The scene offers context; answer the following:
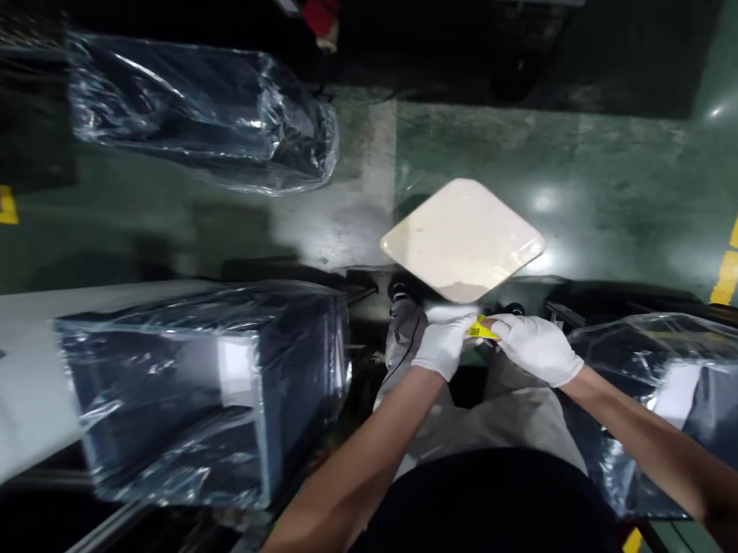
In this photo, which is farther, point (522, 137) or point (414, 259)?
point (522, 137)

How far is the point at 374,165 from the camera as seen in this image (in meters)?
1.063

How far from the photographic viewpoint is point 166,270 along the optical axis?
160.7 centimetres

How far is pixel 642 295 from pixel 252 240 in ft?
5.945

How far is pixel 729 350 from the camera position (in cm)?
28.7

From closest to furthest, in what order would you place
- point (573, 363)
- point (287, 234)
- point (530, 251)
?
point (573, 363) → point (530, 251) → point (287, 234)

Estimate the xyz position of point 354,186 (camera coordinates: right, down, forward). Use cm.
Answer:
(-5.0, -48.6, 111.2)

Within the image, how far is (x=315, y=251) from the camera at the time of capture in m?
1.281

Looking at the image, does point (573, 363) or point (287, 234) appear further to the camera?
point (287, 234)

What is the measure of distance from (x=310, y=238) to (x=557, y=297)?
1.173 meters

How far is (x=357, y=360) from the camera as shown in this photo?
1196mm

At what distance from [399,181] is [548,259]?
77.3 cm

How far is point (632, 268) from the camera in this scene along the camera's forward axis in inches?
30.99

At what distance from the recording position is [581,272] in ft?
2.873

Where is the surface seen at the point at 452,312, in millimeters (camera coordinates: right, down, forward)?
(416, 250, 1241)

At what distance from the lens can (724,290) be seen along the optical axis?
0.674 metres

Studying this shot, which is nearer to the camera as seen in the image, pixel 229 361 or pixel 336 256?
pixel 229 361

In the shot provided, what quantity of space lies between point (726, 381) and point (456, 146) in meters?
1.324

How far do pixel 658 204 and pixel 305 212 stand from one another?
1488 millimetres

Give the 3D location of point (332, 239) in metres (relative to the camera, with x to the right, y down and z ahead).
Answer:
(-0.146, -0.218, 1.238)

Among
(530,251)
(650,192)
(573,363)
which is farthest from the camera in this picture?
(650,192)

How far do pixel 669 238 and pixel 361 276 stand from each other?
4.585 feet

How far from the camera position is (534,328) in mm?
292
